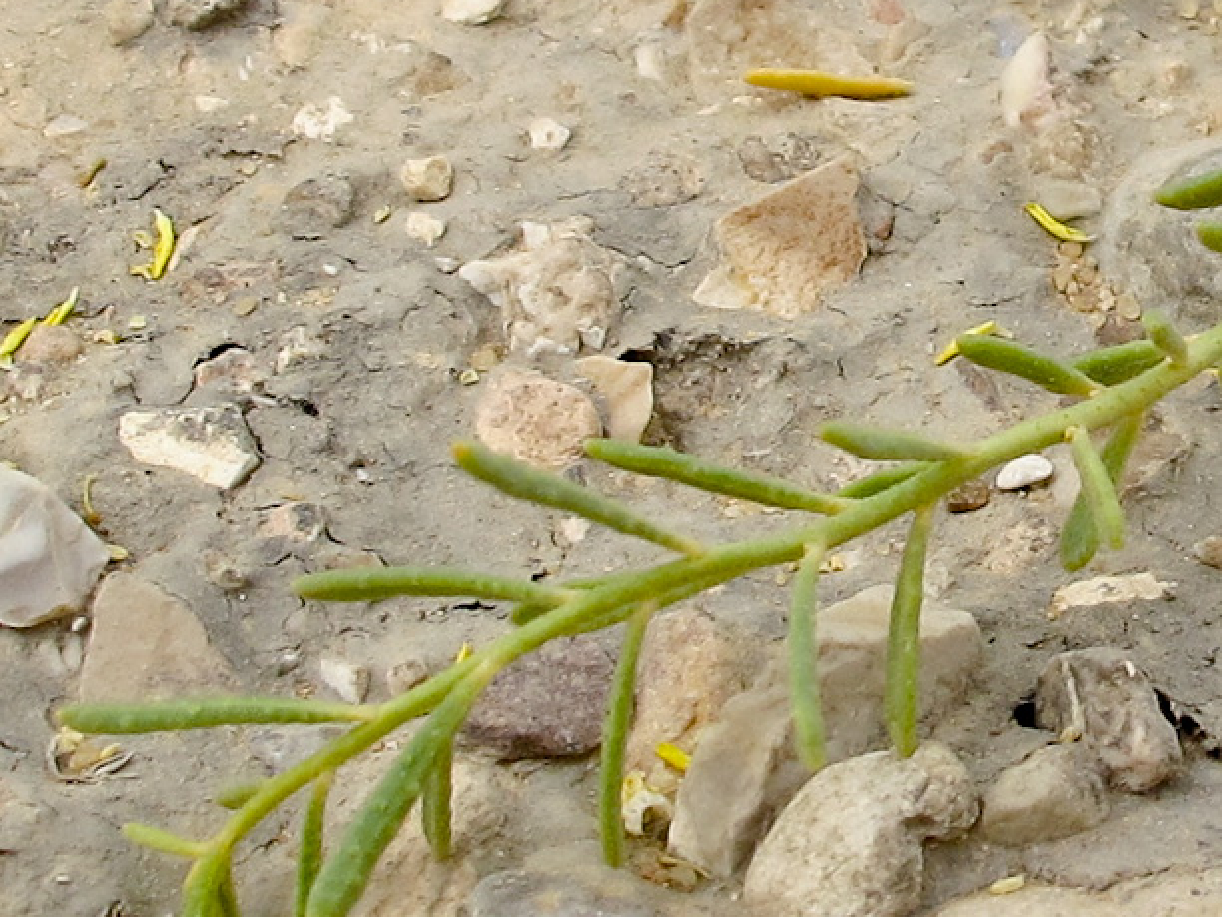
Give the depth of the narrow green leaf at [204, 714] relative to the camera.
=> Its depth is about 6.6 in.
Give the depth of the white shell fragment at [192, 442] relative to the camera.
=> Its depth is about 8.0 in.
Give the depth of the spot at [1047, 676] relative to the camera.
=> Its depth is about 7.4 in.
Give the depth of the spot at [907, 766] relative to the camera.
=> Its depth is about 7.1 in.
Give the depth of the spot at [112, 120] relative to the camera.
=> Its depth is about 9.0 in.
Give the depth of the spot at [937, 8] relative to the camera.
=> Its depth is about 9.4 in.
